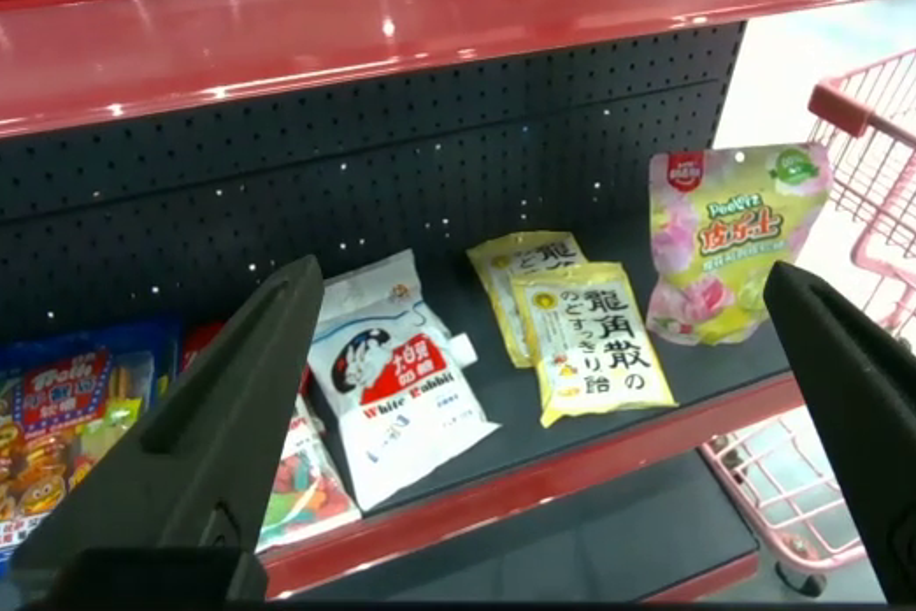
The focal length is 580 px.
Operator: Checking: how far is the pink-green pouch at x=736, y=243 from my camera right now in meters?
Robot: Approximately 0.546 m
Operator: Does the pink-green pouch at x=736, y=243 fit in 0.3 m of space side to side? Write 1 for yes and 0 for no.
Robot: 1
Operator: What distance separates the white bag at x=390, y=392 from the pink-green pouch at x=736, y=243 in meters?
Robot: Approximately 0.354 m
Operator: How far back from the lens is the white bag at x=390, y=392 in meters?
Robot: Approximately 0.526 m
